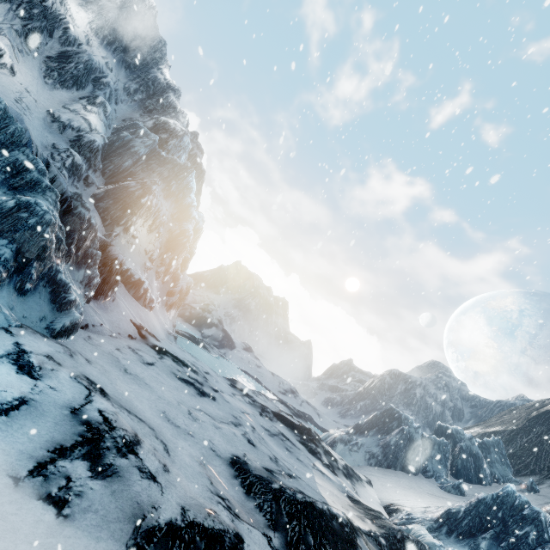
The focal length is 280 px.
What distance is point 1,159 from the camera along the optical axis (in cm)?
885

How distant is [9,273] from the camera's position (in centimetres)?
793

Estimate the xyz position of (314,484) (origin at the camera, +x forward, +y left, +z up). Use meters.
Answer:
(12.84, -1.87, -9.77)

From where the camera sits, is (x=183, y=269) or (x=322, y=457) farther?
(x=183, y=269)

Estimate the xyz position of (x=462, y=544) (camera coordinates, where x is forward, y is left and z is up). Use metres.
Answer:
(14.66, -10.01, -14.37)

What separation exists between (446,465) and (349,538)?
2675 cm

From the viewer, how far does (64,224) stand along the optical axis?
1108 centimetres

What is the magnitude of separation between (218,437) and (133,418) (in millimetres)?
4057

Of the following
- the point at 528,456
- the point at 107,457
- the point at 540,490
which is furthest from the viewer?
the point at 528,456

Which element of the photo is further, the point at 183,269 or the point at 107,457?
the point at 183,269

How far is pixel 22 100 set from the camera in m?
17.1

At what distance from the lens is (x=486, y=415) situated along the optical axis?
213 feet

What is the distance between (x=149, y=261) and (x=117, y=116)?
15.7 m

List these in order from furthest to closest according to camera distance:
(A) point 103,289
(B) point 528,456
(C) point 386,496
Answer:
1. (B) point 528,456
2. (C) point 386,496
3. (A) point 103,289

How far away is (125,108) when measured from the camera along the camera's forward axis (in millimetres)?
28875

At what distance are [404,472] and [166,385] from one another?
25224 mm

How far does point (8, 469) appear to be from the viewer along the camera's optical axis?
4.15 meters

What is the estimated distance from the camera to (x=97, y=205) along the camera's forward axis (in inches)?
792

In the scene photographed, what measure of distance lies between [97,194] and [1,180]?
13.0 m

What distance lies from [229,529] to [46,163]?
1343cm

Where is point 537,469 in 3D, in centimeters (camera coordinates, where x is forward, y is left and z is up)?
(2900, -2769, -2053)

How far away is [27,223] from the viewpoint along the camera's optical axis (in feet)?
27.2

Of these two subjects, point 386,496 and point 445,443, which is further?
point 445,443
